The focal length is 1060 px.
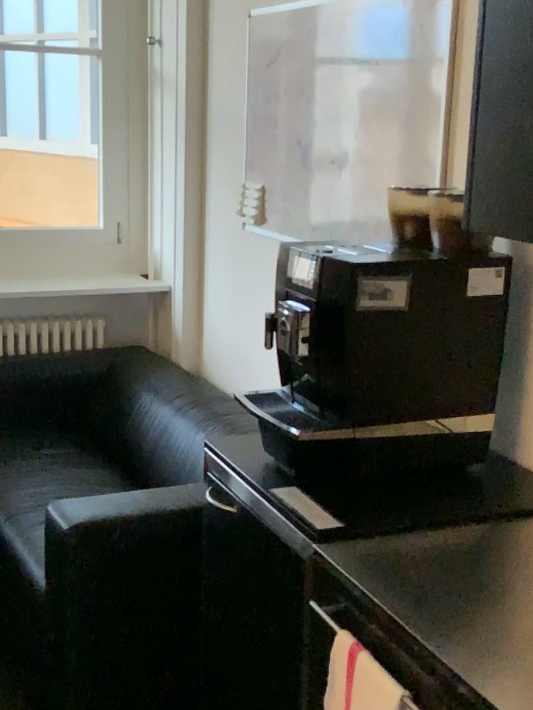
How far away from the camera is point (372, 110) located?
270 cm

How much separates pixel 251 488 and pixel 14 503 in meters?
1.29

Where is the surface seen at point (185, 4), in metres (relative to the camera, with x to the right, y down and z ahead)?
(-0.30, -1.30, 3.91)

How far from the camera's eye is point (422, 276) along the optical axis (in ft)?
6.76

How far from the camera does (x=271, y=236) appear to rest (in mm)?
3431

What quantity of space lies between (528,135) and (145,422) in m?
2.11

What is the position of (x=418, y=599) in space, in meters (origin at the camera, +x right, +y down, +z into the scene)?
(0.23, 0.37, 1.64)

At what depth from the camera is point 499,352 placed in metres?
2.21

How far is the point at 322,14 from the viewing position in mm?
2966

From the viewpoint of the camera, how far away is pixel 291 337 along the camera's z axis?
2.14 m

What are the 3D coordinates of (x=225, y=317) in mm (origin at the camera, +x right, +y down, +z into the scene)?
(-148, -139, 3883)

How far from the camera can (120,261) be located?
4.50 m

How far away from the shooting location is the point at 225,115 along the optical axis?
12.3 feet

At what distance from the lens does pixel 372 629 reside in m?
1.58
